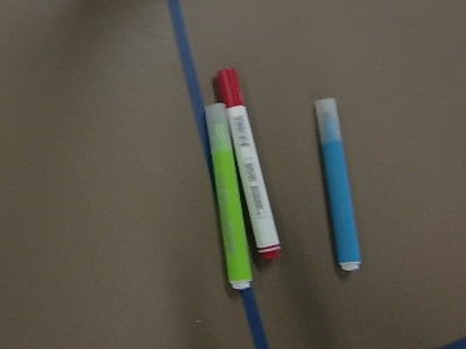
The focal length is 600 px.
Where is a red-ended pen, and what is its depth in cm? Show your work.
Position in the image: (256, 196)
Endpoints: (224, 70), (271, 258)
Apparent span = √((271 - 224)² + (258 - 70)²) = 194 px
Actual span ≈ 14.1 cm
Depth = focal length × actual span / apparent span = 600 × 14.1 / 194 = 43.6 cm
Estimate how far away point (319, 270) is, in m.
0.438
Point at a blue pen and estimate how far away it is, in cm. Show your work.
Position in the image: (347, 248)
Endpoints: (326, 99), (350, 270)
Apparent span = √((350 - 326)² + (270 - 99)²) = 173 px
Actual span ≈ 13.2 cm
Depth = focal length × actual span / apparent span = 600 × 13.2 / 173 = 45.8 cm
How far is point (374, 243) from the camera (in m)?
0.458
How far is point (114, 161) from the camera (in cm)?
41.7
